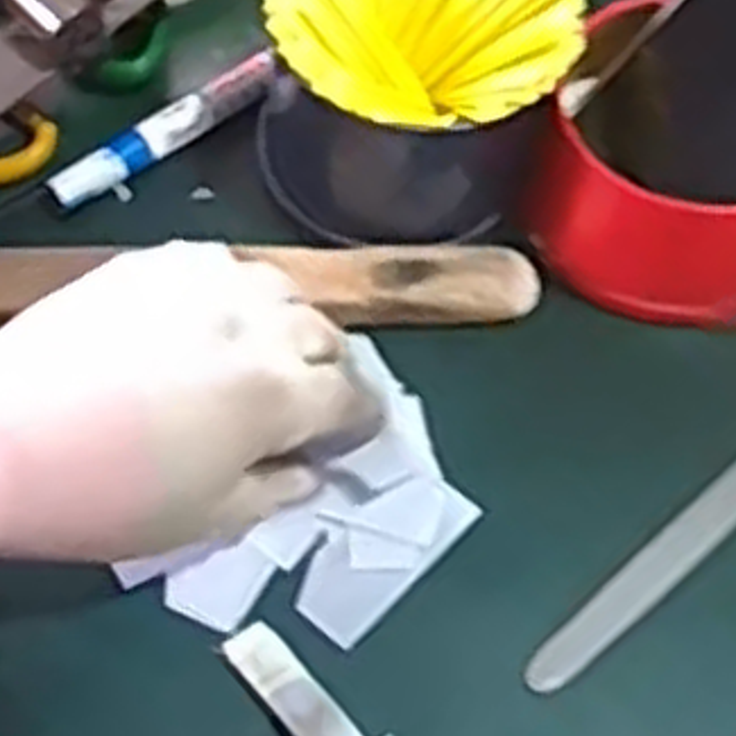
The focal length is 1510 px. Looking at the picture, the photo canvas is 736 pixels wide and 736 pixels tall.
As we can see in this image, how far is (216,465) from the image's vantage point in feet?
1.446

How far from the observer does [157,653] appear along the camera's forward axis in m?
0.485

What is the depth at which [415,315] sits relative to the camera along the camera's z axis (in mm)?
550

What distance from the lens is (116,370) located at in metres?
0.430

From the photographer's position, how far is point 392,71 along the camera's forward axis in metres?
0.540

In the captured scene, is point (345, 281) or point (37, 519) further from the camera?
point (345, 281)

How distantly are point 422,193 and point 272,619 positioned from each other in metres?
0.167

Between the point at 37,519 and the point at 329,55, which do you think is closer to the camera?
the point at 37,519

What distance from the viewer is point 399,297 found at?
21.55 inches

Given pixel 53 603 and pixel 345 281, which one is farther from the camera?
pixel 345 281

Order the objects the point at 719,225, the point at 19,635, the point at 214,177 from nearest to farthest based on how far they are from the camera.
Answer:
the point at 19,635 → the point at 719,225 → the point at 214,177

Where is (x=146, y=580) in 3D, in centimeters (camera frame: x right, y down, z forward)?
(-7.4, 7.1, 49.7)

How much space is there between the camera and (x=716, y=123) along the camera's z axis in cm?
56.5

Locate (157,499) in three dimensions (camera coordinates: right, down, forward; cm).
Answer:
(-6.2, 3.9, 43.8)

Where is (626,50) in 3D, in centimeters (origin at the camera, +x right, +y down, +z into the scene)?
(9.4, -11.7, 57.6)

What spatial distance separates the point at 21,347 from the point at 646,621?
8.88 inches

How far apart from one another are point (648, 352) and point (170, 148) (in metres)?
0.196

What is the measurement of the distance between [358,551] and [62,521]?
0.119 metres

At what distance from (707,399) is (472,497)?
9.5 centimetres

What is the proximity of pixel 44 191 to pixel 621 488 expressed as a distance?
24.3 cm

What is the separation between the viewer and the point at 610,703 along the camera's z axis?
0.498 metres

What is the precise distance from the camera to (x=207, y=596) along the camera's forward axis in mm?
496

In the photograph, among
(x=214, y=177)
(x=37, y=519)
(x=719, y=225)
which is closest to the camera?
(x=37, y=519)
